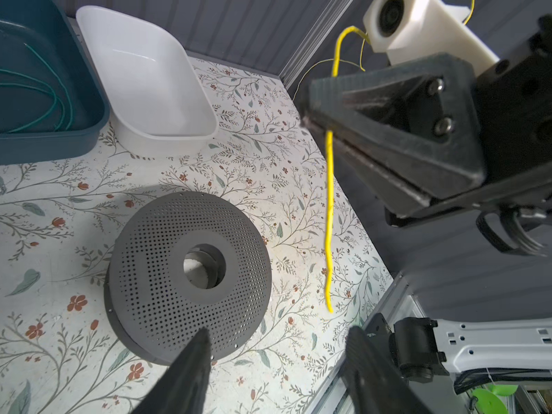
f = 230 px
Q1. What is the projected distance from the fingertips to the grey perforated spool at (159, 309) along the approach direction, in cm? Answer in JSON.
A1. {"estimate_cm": 11.2}

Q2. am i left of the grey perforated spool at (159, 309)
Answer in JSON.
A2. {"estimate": false}

